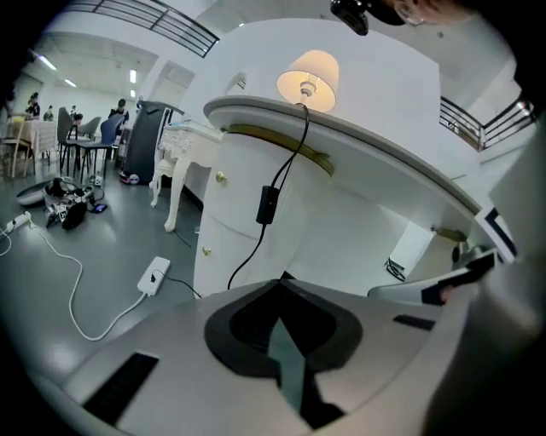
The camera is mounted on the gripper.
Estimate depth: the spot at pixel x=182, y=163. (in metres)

0.705

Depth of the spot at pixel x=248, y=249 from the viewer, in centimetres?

33.2

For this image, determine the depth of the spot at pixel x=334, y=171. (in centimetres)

38.8

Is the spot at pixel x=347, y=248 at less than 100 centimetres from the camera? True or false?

true

